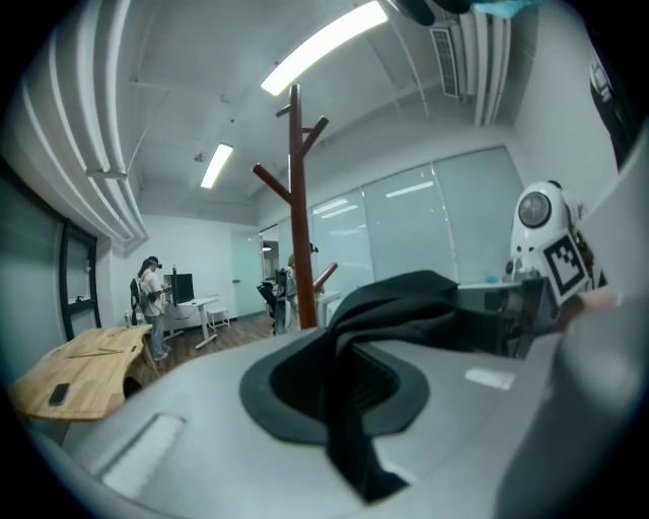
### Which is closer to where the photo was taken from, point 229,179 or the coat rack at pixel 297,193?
The coat rack at pixel 297,193 is nearer.

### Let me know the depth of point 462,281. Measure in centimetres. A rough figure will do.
Point 462,281 sits about 154 cm away.

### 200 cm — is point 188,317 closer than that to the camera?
Nope.

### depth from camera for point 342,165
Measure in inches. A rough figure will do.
104 in or so.

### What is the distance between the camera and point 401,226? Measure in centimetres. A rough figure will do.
Depth: 205 cm.

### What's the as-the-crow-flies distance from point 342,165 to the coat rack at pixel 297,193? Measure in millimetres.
roughly 2839 mm

